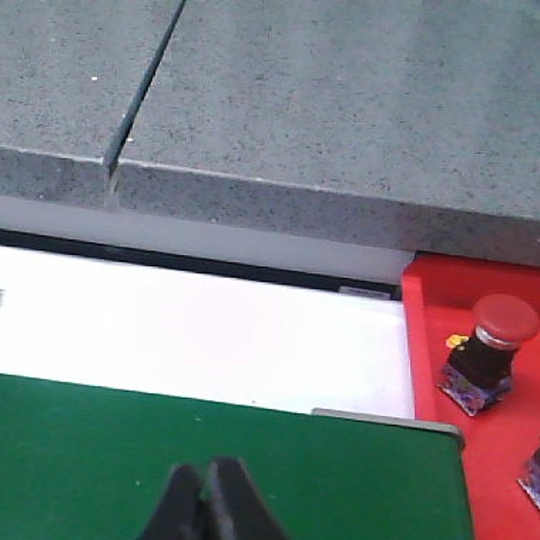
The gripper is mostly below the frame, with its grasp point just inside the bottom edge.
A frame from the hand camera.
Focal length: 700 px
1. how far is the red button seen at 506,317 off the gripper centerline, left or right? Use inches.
right: 6.8
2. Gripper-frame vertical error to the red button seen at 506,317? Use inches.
down: 2.7
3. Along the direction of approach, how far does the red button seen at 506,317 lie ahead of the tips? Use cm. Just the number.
29.0
